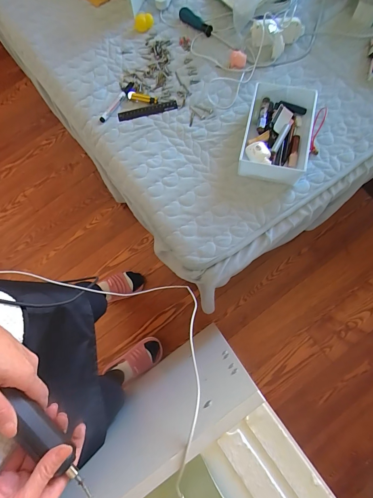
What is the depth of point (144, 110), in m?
0.718
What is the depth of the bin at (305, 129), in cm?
65.3
